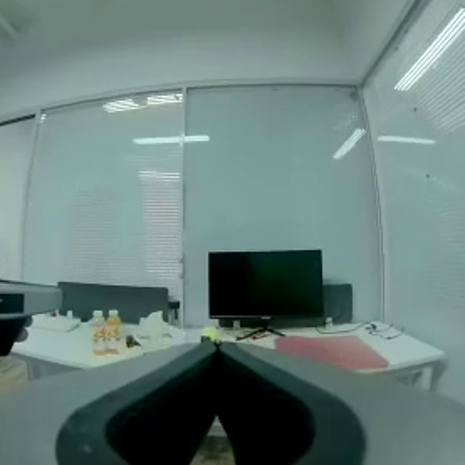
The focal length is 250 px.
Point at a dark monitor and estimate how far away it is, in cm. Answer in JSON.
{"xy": [266, 287], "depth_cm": 131.9}
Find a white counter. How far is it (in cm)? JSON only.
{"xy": [418, 358], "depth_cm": 81.1}
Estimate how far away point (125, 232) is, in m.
1.623
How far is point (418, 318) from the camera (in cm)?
103.8
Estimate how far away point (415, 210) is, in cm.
110.0
